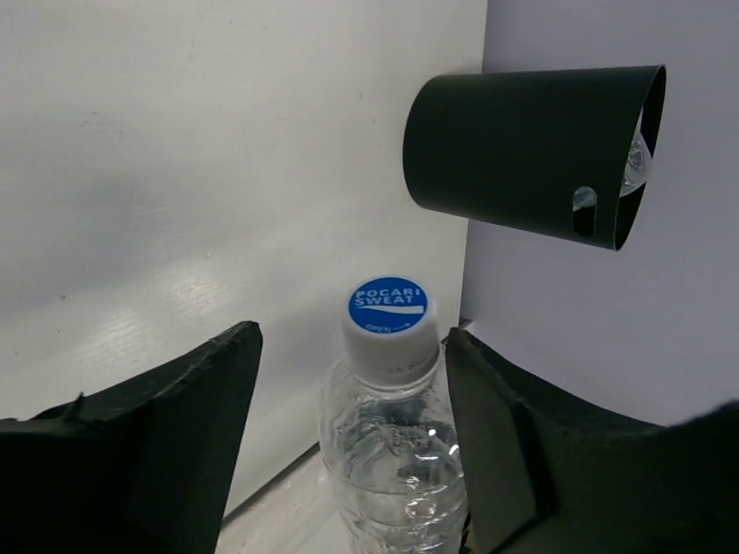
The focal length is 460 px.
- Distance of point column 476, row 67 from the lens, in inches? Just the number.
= 25.5
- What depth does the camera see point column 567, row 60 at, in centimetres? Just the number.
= 62.6
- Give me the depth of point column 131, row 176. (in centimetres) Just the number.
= 30.2
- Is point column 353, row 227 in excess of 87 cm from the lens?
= No.
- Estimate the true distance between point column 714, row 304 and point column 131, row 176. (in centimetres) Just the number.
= 72.6
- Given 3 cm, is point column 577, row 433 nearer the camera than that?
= No.
